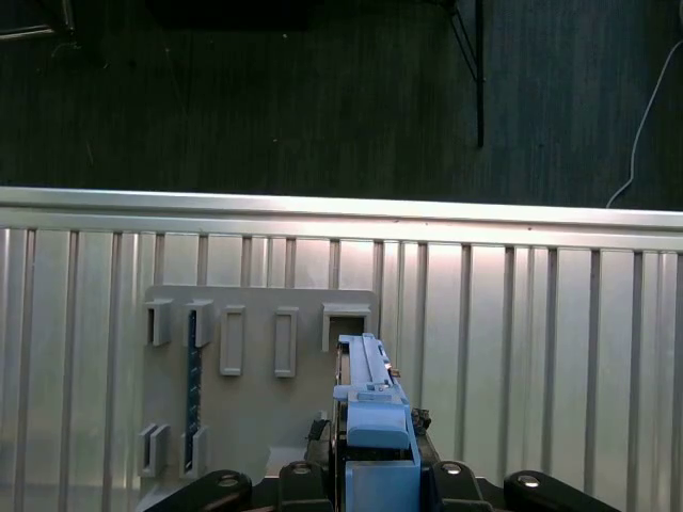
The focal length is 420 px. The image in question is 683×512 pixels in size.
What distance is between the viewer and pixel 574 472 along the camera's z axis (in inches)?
14.90

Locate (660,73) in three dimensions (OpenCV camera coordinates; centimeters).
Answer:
(93.5, -55.2, 122.6)

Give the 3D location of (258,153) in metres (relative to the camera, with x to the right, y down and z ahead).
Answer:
(-0.234, -0.304, 1.191)

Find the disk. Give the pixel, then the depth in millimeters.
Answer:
(374,410), 130 millimeters

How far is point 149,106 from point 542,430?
124.4 cm

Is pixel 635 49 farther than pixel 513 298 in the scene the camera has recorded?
Yes

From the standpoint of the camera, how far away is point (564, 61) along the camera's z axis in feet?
4.01

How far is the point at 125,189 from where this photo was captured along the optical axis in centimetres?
119.1

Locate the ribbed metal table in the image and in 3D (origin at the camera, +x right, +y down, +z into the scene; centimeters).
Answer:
(534,353), at (17.5, 8.4, 38.1)

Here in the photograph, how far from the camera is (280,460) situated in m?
0.36

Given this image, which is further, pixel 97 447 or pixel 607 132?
pixel 607 132

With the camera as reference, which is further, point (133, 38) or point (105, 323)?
point (133, 38)

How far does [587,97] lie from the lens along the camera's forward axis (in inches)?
48.02

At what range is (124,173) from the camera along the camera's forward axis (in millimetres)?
1187

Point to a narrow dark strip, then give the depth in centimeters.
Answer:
(193, 385), 35.6 centimeters

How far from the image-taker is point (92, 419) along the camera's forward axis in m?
0.38

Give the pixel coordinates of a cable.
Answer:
(637,137)

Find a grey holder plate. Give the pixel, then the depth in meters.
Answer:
(257, 428), 0.370 meters

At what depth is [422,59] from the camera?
3.960 feet

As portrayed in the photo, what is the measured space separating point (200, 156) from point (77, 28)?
44.9 centimetres

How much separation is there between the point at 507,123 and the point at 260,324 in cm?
110.1

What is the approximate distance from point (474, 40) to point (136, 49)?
0.95 meters
